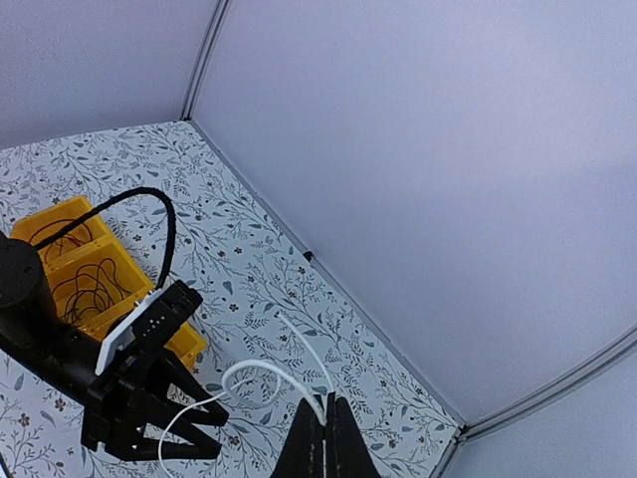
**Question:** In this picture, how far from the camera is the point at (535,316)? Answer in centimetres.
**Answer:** About 50.8 centimetres.

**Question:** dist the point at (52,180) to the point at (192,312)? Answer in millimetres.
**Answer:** Straight line: 646 millimetres.

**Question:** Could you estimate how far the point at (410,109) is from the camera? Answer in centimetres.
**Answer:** I'd estimate 56.4 centimetres.

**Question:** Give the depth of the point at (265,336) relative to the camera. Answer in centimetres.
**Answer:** Somewhere near 59.0 centimetres.

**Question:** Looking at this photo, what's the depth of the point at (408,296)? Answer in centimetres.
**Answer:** The depth is 67.1 centimetres.

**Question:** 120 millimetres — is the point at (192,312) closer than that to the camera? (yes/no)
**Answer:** No.

